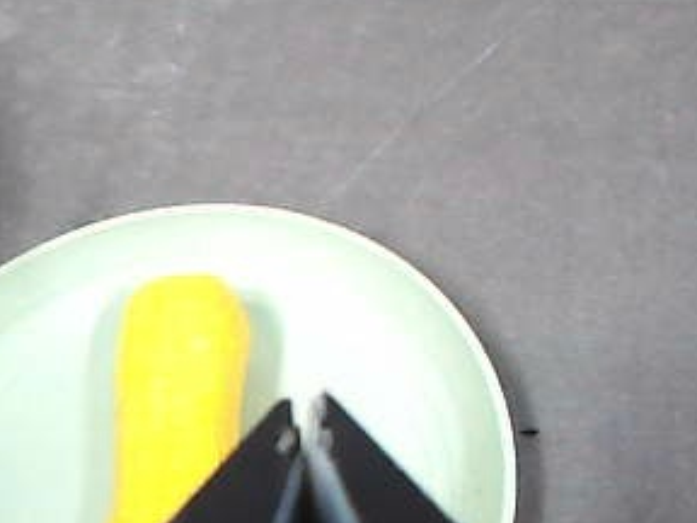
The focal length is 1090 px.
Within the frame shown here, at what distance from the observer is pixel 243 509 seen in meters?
0.10

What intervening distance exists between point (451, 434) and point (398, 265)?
0.189 ft

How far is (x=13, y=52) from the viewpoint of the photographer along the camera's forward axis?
48.7 cm

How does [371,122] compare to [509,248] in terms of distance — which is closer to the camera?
[509,248]

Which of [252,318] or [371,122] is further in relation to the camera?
[371,122]

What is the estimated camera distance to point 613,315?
1.214 feet

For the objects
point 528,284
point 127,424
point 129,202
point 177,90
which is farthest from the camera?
point 177,90

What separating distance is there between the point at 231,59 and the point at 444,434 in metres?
0.21

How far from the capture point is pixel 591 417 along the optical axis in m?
0.35

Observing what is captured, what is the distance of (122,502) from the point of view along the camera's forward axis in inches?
11.72

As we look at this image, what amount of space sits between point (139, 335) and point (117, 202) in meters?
0.11

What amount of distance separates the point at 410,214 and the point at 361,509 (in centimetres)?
30.9

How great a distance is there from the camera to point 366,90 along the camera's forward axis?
45.2 centimetres

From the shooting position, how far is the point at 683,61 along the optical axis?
17.61 inches

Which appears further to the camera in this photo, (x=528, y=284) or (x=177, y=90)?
(x=177, y=90)

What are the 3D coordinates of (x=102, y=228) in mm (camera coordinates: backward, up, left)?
(-378, 11, 86)

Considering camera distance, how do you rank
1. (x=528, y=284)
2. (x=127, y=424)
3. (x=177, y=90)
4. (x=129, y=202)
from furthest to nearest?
(x=177, y=90)
(x=129, y=202)
(x=528, y=284)
(x=127, y=424)

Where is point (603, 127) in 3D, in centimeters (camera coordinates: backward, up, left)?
(-42.7, 5.3, -9.9)

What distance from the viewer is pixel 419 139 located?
0.43 metres

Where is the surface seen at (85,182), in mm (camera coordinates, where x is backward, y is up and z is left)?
(-430, 31, 105)

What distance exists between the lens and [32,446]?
348mm

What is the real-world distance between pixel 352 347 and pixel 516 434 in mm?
59

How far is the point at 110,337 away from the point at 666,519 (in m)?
0.19
